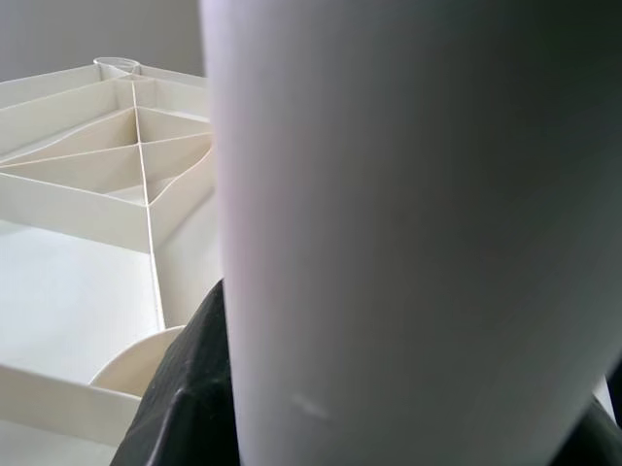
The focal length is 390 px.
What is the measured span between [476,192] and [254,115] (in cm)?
3.0

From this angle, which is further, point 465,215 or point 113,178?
point 113,178

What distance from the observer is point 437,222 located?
5.0 cm

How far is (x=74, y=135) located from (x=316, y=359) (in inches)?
13.33

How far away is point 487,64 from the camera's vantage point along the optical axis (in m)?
0.043

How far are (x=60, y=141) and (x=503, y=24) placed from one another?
345 mm

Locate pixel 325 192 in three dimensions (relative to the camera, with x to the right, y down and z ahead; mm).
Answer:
(2, -5, 52)

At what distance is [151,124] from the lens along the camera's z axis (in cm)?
38.0

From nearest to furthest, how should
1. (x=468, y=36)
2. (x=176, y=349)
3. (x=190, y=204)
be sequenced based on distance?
(x=468, y=36) < (x=176, y=349) < (x=190, y=204)

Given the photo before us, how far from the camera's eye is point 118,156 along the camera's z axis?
1.004ft

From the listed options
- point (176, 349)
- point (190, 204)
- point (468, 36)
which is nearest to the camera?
point (468, 36)

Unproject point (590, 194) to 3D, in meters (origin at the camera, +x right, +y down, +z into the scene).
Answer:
(0.035, -0.004, 0.048)

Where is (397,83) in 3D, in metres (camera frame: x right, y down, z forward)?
(0.010, -0.017, 0.045)

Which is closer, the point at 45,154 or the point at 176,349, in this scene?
the point at 176,349

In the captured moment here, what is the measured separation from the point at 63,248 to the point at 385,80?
257 millimetres

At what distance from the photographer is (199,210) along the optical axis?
0.943 feet

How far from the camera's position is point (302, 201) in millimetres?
53

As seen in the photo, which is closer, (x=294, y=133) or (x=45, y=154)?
(x=294, y=133)

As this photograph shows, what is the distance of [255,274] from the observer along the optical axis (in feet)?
0.201

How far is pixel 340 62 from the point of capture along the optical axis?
0.047 meters

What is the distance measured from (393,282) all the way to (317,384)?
0.021 meters

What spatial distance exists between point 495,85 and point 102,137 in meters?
0.365

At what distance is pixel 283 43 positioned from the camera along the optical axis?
0.151ft
